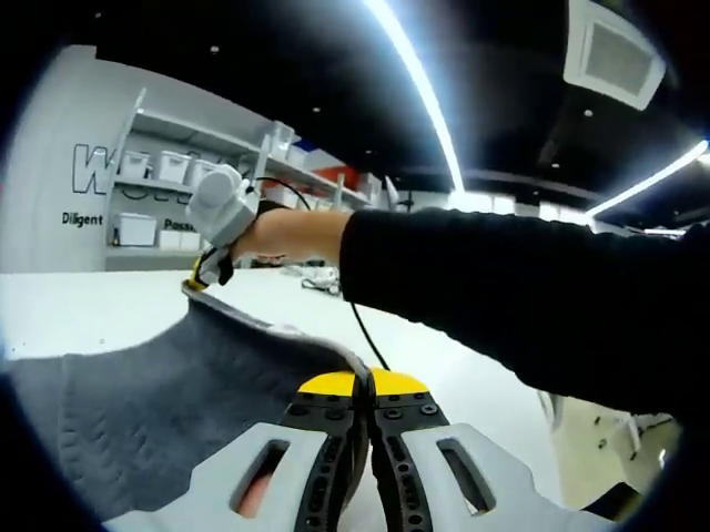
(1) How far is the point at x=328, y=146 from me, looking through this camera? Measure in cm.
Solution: ~383.5 cm
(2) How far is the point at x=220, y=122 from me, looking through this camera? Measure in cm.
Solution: ~206.3 cm
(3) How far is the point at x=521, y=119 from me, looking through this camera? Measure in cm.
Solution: ~208.5 cm
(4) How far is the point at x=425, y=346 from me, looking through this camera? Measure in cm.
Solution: ~48.1 cm
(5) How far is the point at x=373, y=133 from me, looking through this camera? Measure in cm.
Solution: ~335.0 cm
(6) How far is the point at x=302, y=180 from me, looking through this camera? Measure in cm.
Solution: ~316.1 cm
